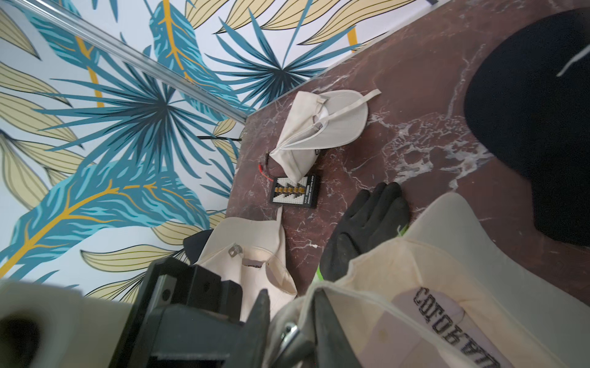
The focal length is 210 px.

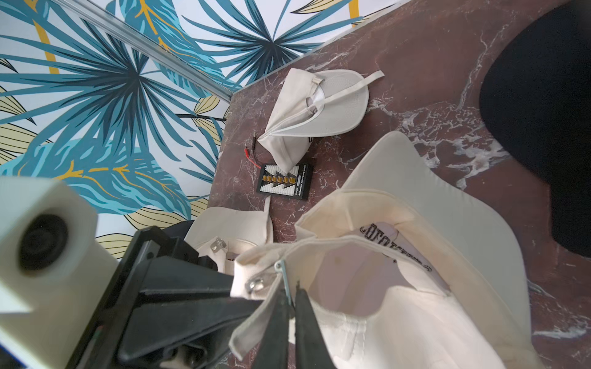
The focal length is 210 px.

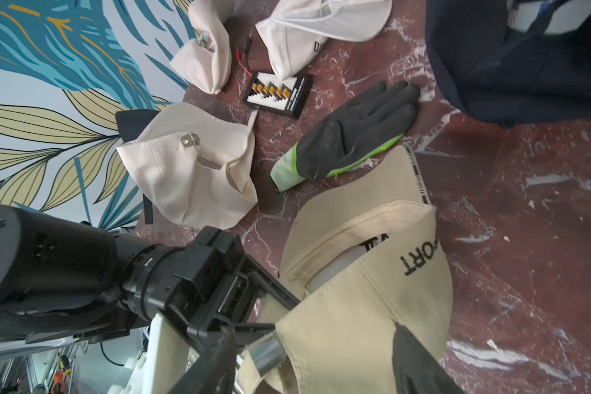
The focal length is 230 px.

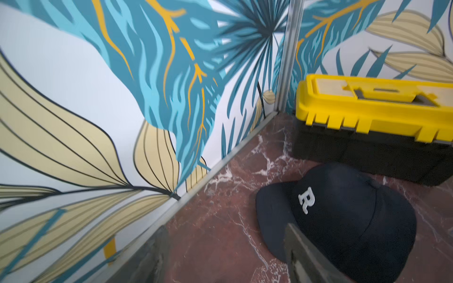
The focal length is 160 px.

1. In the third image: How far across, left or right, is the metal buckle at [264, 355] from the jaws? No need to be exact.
0.03 m left.
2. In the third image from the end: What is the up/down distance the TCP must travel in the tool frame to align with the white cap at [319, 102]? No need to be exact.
0.04 m up.
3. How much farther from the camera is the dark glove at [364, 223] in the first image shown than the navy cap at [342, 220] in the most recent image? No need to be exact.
0.09 m.
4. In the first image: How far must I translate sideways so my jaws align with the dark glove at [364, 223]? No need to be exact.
0.12 m right.
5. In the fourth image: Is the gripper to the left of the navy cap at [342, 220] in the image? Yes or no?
Yes.
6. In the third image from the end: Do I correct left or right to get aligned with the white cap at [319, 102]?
Right.
